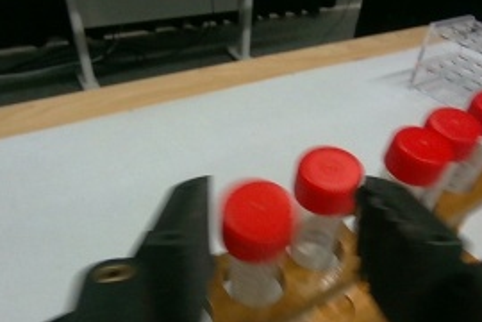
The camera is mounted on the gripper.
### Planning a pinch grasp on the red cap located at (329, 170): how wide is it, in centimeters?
2 cm.

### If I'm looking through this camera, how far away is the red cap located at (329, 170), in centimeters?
12 cm.

